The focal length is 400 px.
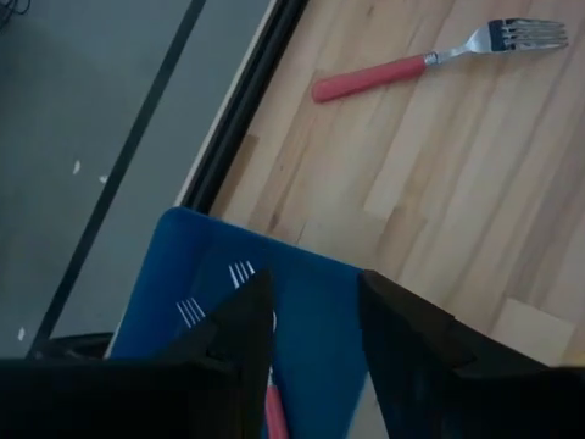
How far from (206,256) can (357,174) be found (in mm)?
151

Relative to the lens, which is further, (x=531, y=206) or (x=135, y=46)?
(x=135, y=46)

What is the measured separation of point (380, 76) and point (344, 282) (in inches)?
6.74

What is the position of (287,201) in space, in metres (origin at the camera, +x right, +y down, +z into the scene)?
(-0.005, -0.015, 0.343)

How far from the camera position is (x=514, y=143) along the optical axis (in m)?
0.29

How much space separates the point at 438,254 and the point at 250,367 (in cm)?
25.3

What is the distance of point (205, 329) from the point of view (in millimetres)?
69

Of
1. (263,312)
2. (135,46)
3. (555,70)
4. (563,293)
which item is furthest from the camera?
(135,46)

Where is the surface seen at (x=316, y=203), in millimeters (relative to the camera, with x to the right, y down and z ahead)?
(20, -14, 333)

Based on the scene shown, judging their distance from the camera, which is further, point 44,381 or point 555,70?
point 555,70

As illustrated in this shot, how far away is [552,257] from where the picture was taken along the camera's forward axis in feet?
0.87

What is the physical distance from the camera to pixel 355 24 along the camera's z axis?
353 mm

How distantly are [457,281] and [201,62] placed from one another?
1.46 meters

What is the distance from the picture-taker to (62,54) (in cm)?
179.8

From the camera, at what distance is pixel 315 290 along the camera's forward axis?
31.8cm

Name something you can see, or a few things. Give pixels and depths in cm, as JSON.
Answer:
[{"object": "blue tray", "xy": [322, 293], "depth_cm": 31.5}]

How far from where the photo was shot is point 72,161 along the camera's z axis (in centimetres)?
163.8

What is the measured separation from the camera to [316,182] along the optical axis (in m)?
0.34
